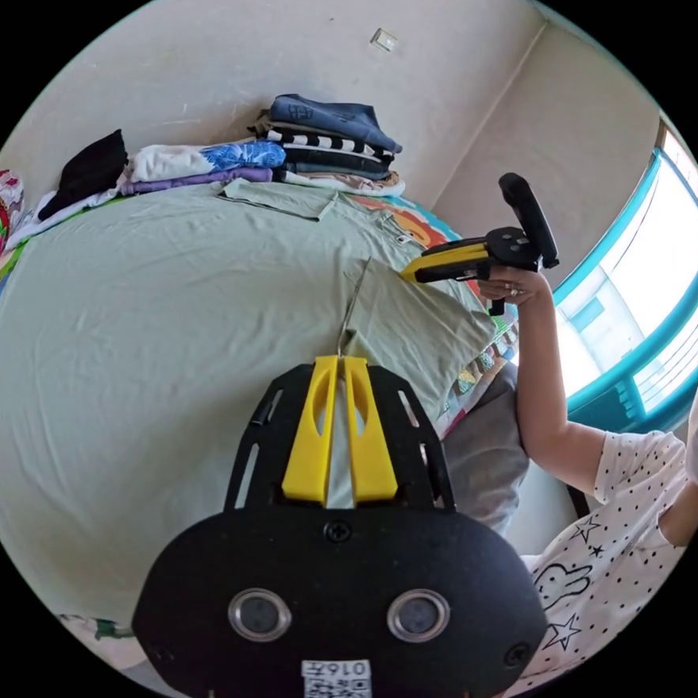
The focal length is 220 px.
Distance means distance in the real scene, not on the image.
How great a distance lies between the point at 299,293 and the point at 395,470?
282 mm

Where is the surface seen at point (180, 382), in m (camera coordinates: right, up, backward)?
(-0.163, -0.031, -0.179)

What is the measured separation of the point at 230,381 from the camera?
203 millimetres

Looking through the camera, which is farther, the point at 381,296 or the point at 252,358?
the point at 381,296

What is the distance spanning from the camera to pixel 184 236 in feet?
0.98

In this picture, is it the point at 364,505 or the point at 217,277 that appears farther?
the point at 217,277

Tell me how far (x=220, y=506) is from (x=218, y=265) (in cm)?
30.7

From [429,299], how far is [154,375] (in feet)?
1.42

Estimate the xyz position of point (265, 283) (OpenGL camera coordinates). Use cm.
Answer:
(-11.8, 9.2, -29.8)

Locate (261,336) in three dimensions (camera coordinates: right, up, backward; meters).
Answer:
(-0.101, 0.015, -0.246)

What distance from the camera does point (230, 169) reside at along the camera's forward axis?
45.4cm

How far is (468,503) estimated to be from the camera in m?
0.37

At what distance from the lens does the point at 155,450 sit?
0.14 metres

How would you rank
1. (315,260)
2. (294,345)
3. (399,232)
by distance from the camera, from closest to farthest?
(294,345) < (315,260) < (399,232)

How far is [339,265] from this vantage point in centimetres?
37.8

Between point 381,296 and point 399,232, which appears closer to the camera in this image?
point 381,296

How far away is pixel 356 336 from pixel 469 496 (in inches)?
17.01

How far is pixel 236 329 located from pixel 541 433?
0.55 meters

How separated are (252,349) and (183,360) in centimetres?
7.7

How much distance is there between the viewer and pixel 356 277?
0.37 m

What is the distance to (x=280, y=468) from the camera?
0.07 m

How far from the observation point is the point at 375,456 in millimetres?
70

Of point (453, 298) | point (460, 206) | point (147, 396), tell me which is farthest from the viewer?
point (460, 206)
